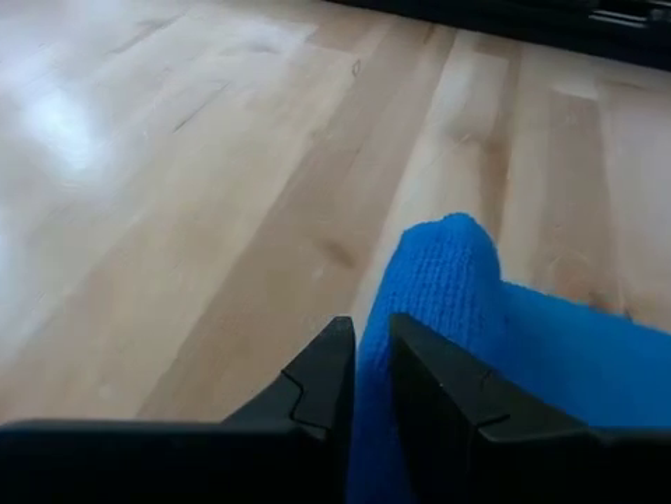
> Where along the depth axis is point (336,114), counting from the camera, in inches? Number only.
7.5
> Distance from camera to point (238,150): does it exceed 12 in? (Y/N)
N.
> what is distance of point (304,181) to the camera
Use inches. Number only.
6.4
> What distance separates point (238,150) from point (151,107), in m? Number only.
0.047
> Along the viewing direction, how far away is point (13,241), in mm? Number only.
135
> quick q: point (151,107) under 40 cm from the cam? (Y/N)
Y.
